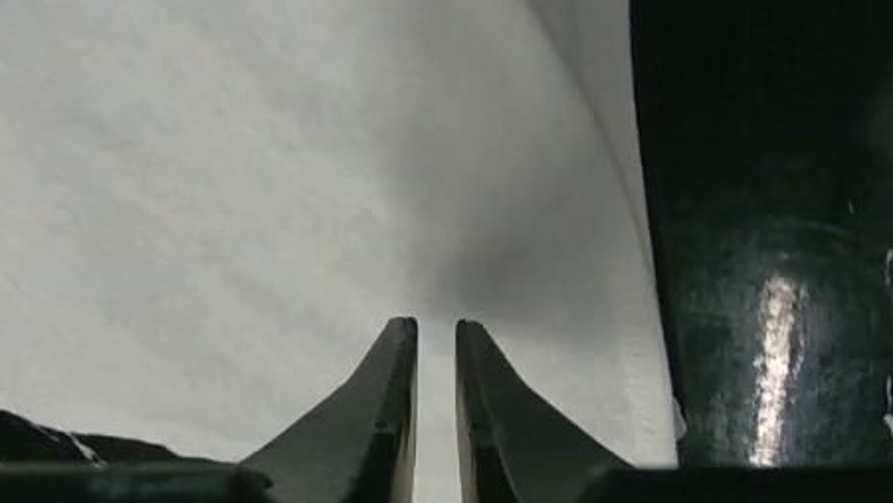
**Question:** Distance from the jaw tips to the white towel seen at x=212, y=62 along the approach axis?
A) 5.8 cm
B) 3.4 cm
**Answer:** B) 3.4 cm

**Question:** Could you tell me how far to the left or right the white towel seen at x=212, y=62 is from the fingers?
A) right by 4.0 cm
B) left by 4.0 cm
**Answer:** B) left by 4.0 cm

